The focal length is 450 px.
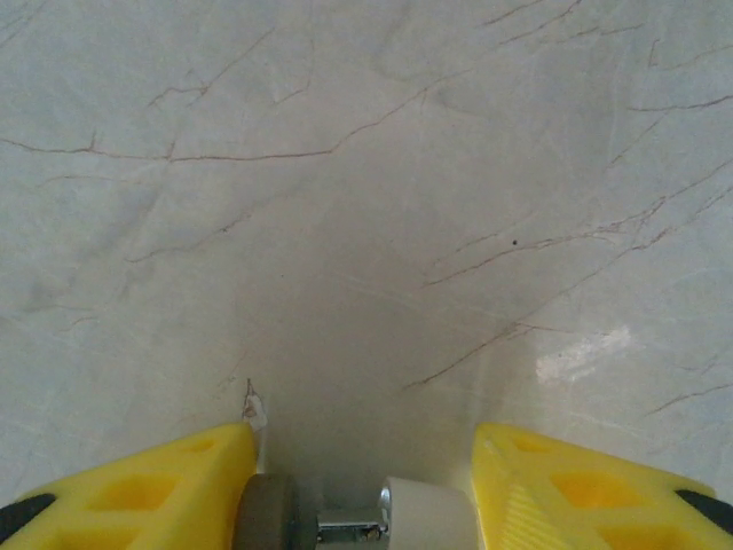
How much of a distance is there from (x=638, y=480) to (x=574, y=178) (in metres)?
0.05

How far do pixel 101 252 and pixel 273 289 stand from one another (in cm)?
3.4

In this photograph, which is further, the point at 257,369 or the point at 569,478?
the point at 257,369

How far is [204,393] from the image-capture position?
0.09 meters

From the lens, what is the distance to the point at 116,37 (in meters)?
0.08

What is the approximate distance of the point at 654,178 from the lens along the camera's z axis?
8.6 centimetres

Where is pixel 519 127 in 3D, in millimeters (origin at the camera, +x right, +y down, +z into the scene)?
(30, -28, 84)

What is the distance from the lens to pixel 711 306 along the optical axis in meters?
0.09

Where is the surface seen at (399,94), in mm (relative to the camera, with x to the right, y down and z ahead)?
(7, -34, 83)

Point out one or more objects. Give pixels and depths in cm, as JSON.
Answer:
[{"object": "stapler", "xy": [430, 516], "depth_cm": 8.1}]

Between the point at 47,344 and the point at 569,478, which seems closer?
the point at 569,478

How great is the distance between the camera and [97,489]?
2.55 inches

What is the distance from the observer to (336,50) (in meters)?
0.08

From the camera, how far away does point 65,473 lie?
95mm

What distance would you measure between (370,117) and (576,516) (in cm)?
7.1

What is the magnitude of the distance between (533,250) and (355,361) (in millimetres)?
42

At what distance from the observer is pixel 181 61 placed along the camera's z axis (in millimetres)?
82
